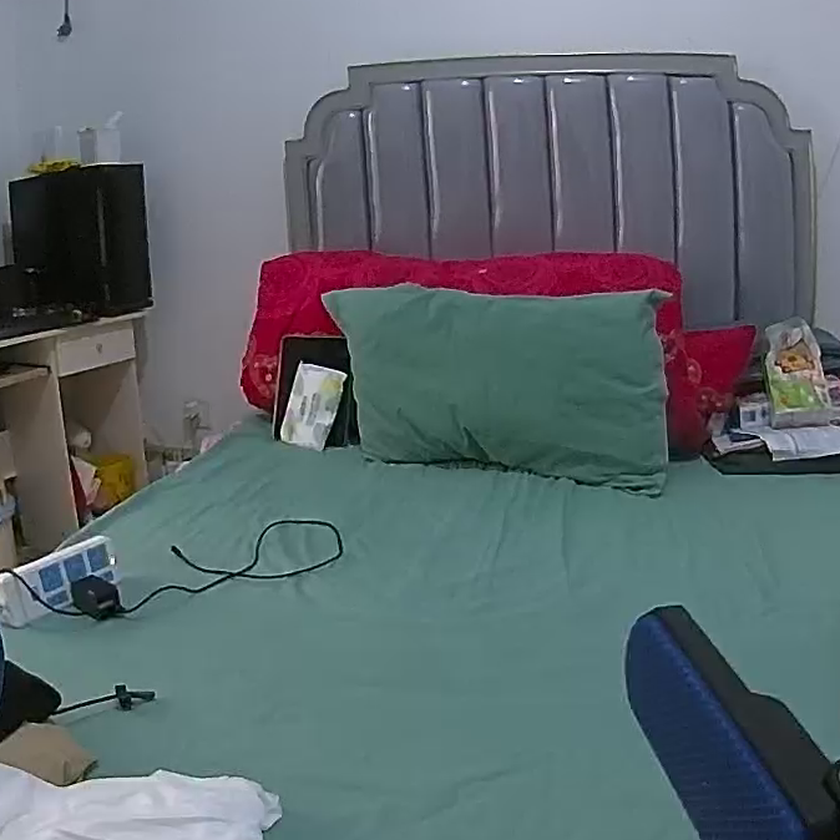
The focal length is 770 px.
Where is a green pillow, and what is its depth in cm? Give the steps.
Pixel: (540, 385)
Opposite edges: (492, 465), (497, 296)
Span in pixels = √((497 − 492)² + (465 − 296)²) = 169 px
Real span ≈ 32.5 cm
Distance from the camera = focal length × real span ÷ span in pixels = 770 × 32.5 ÷ 169 = 148.1 cm
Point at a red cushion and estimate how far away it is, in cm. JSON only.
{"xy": [297, 278], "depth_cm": 179.5}
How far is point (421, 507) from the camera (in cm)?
129.4
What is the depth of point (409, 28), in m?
1.96
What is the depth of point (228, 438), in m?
1.73
